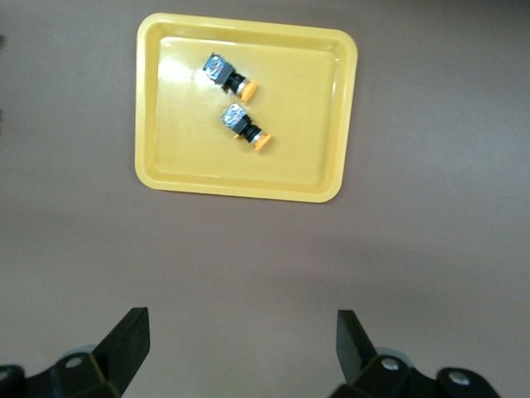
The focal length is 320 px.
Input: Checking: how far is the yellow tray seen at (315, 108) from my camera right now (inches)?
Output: 20 inches
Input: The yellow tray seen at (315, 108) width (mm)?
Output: 334 millimetres
